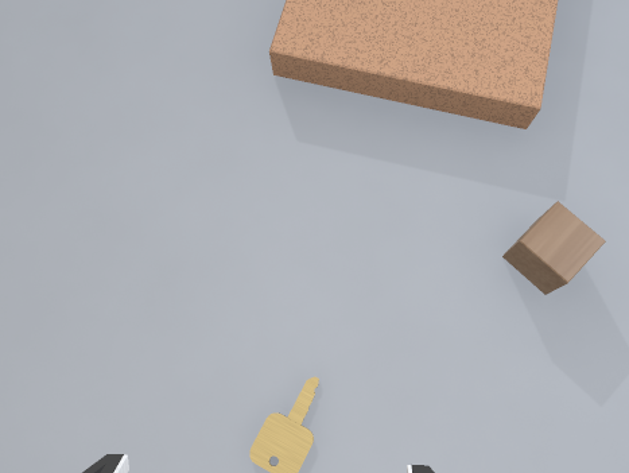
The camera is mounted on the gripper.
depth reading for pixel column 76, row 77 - 282 mm
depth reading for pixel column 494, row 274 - 244 mm
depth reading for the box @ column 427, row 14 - 262 mm
